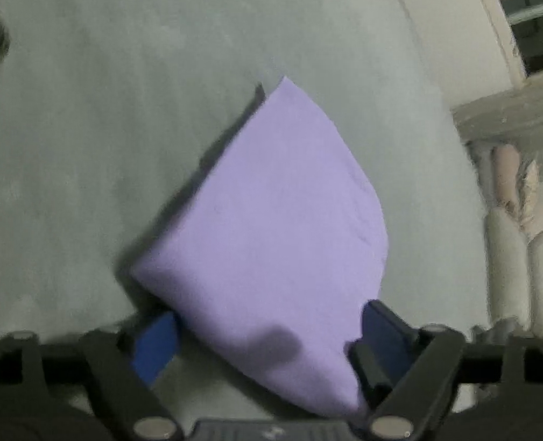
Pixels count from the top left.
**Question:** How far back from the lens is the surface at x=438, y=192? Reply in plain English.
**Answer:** I'd estimate 703 mm.

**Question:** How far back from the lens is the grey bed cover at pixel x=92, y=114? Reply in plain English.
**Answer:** I'd estimate 134 mm.

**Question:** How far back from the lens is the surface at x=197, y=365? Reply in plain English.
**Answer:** I'd estimate 153 mm.

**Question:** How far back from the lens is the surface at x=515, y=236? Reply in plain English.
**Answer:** I'd estimate 1335 mm.

